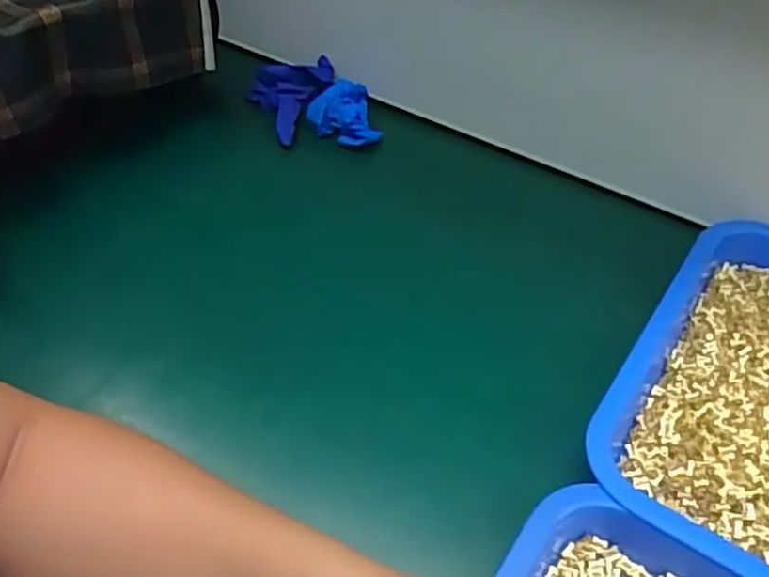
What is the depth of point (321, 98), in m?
0.682
